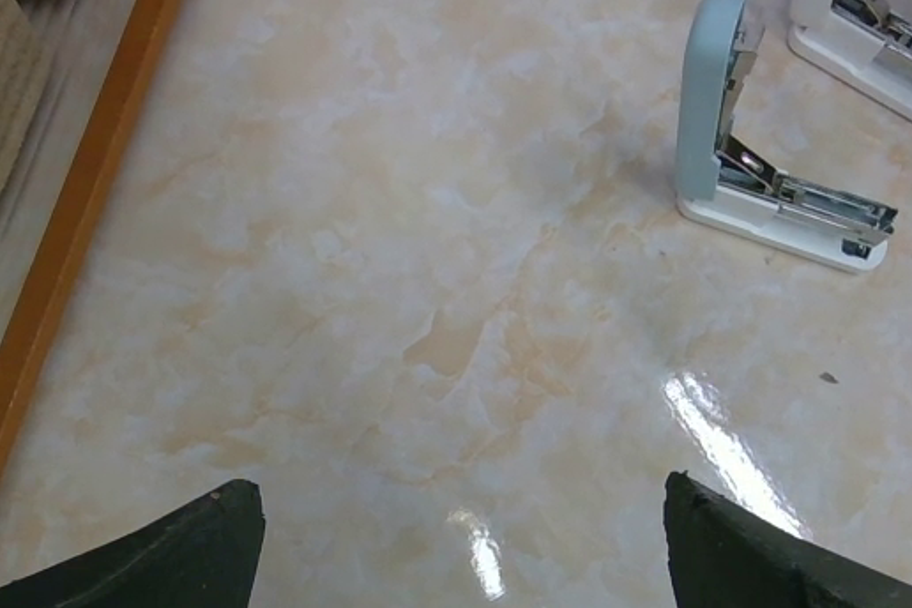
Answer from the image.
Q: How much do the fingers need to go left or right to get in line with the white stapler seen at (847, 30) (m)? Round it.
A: 0.20 m to the right, approximately.
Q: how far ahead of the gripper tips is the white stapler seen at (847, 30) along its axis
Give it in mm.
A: 291 mm along the approach axis.
